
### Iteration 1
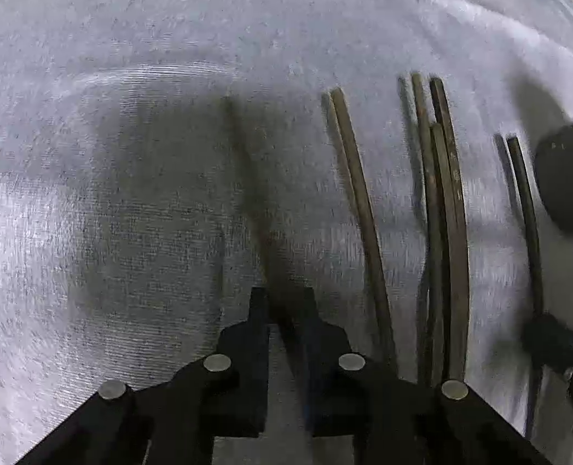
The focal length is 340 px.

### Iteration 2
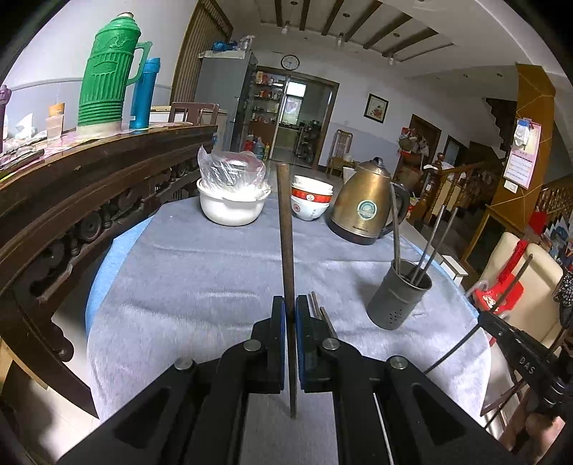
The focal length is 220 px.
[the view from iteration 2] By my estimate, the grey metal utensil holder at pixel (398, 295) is 0.297 metres from the camera.
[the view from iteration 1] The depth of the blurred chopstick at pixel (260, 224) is 0.132 metres.
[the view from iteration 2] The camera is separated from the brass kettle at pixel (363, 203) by 0.534 metres.
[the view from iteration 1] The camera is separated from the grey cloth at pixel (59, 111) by 0.123 metres.
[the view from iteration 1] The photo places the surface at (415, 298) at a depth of 0.136 metres.
